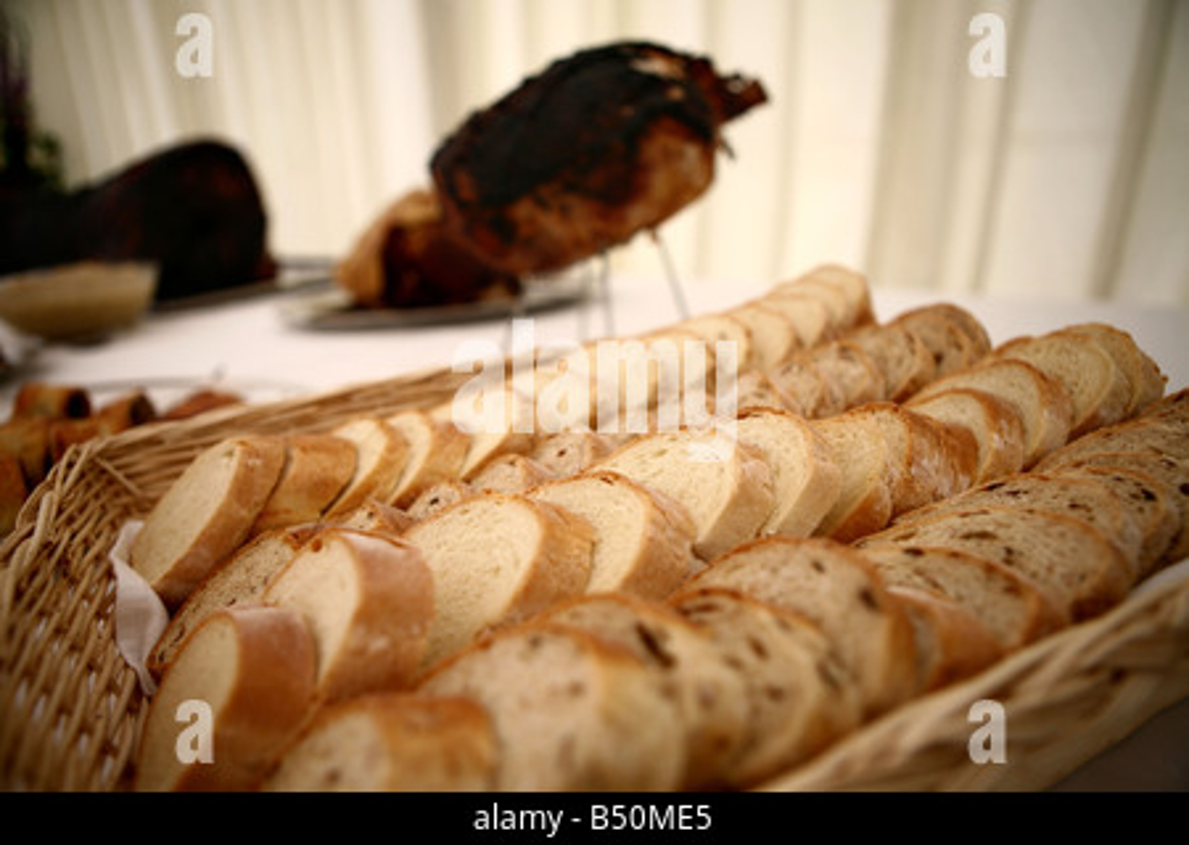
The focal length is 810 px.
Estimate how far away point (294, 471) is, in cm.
41.4
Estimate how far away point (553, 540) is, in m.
0.321
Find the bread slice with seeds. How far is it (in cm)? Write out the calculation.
Pixel: (569, 711)
Endpoints: (445, 661), (683, 761)
Apparent size = sqrt((683 - 445)^2 + (761 - 661)^2) = 258 px
Physical size ≈ 7.4 cm
Depth = focal length * physical size / apparent size = 810 * 7.4 / 258 = 23.2 cm
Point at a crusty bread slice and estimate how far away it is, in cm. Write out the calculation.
Pixel: (1031, 553)
Endpoints: (870, 537), (1129, 579)
Apparent size = sqrt((1129 - 870)^2 + (579 - 537)^2) = 262 px
Physical size ≈ 9.4 cm
Depth = focal length * physical size / apparent size = 810 * 9.4 / 262 = 29.1 cm
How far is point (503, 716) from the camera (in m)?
0.247
